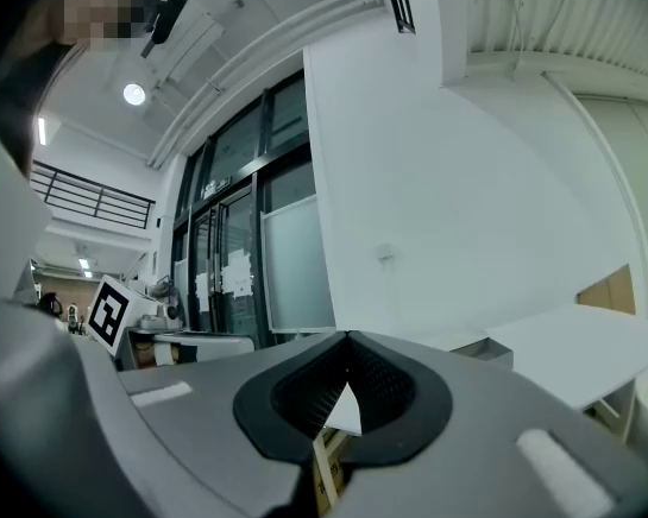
How far back from the lens is the surface at (203,156)?
[A] 2.99 m
[B] 1.52 m
A

how far is the surface at (227,202) from the surface at (203,156) in real life
[A] 1.84 m
[B] 1.10 m
A

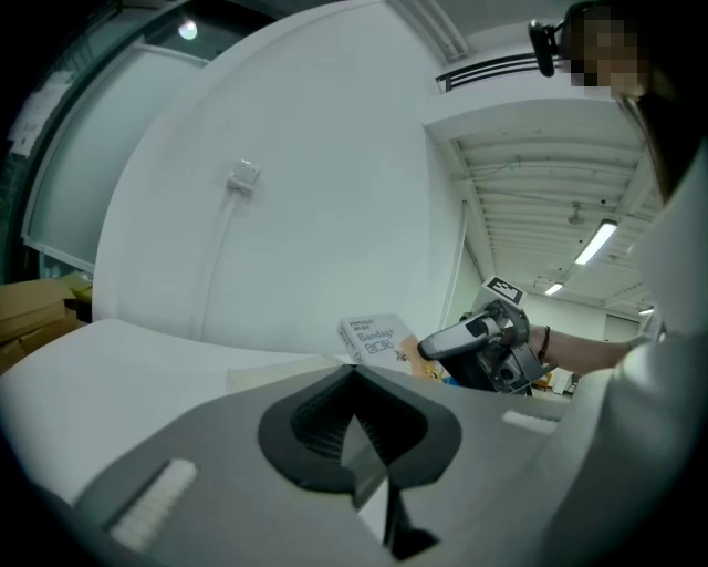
How far back from the lens is the surface at (295,240)?
[A] 0.56 m
[B] 0.24 m
[C] 0.87 m
[D] 0.36 m
A

how far is the surface at (240,207) from the surface at (308,213) in real life
[A] 0.72 m
[B] 0.23 m
[C] 0.41 m
B

